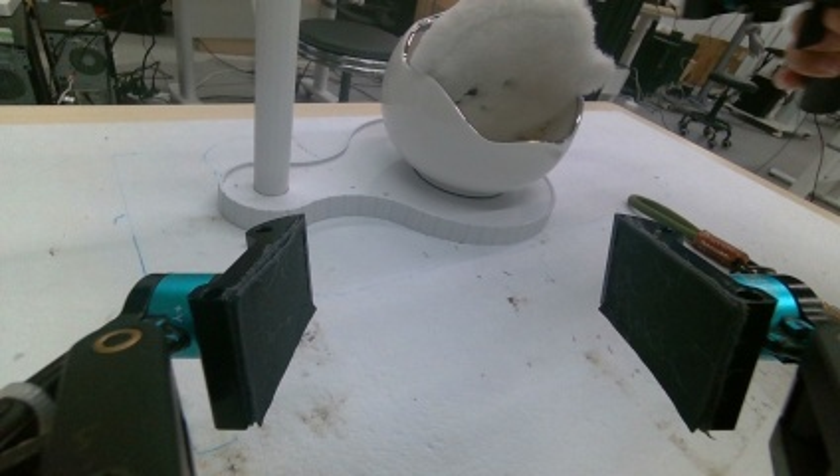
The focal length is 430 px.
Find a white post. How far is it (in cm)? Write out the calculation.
Pixel: (270, 78)
Opposite edges: (257, 97), (294, 98)
Size in pixels = √((294 - 257)² + (98 - 97)²) = 37 px
Real size ≈ 1.9 cm
Depth = focal length · real size / size in pixels = 430 · 1.9 / 37 = 22.1 cm
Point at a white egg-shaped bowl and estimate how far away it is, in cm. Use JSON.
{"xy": [470, 165], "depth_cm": 26.6}
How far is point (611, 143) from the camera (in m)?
0.532
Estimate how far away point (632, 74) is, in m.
3.577
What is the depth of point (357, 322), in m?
0.211
